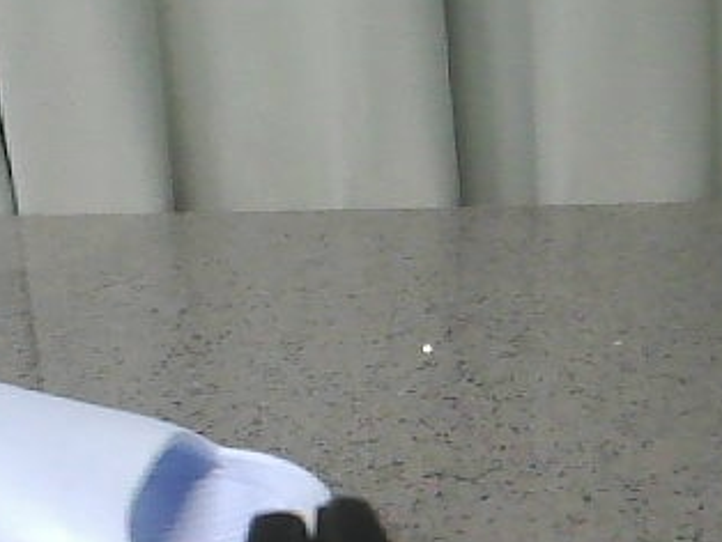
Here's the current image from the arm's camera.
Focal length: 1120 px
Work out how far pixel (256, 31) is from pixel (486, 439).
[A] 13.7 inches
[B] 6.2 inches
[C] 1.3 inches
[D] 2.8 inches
[A] 13.7 inches
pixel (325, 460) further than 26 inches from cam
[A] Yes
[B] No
[B] No
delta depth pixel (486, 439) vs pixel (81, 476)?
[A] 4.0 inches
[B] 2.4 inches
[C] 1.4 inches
[A] 4.0 inches
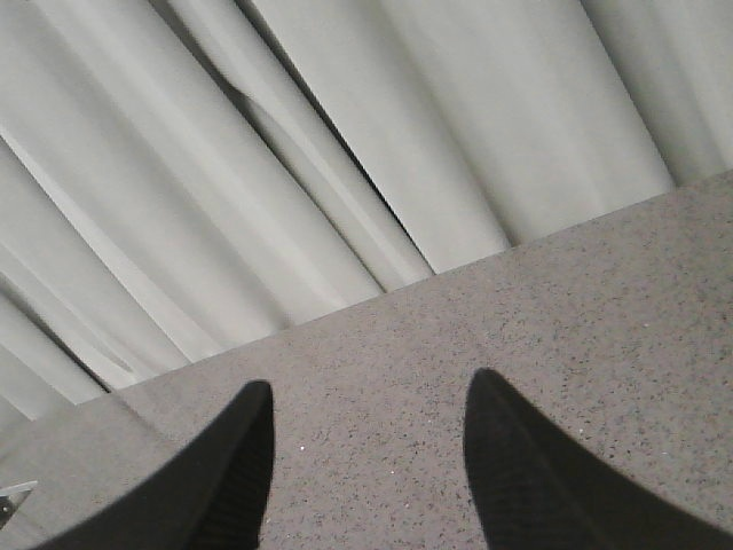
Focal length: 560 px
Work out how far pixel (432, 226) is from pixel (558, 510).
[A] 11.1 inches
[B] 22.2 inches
[B] 22.2 inches
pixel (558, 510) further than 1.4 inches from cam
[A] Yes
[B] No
[A] Yes
